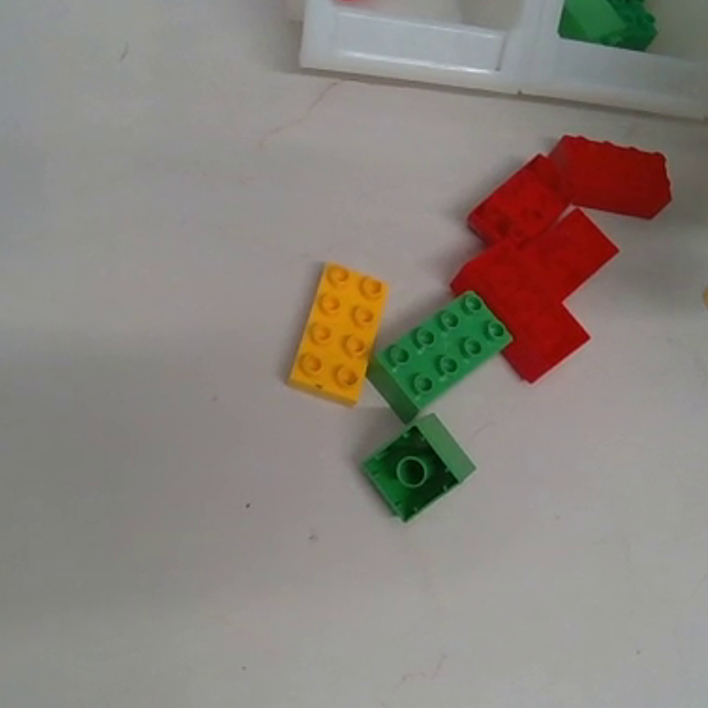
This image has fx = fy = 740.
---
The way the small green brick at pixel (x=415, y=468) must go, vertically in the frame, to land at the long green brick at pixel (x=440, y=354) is up.
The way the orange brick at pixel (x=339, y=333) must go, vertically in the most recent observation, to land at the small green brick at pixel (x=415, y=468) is down.
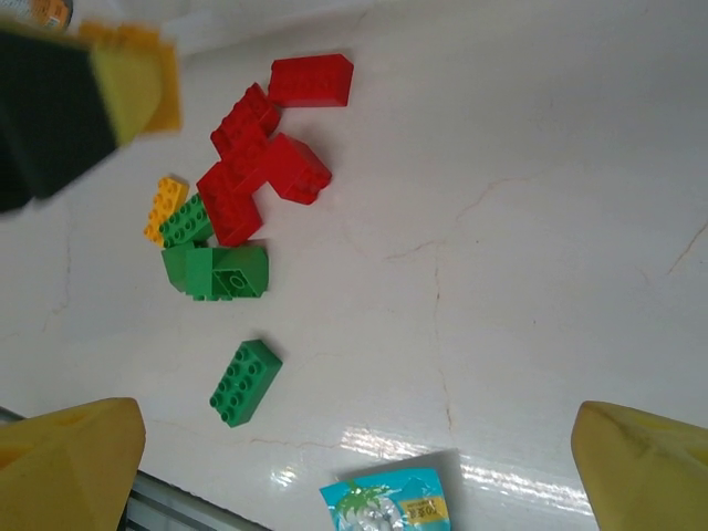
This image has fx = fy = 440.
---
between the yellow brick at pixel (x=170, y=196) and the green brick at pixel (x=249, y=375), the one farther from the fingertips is the yellow brick.
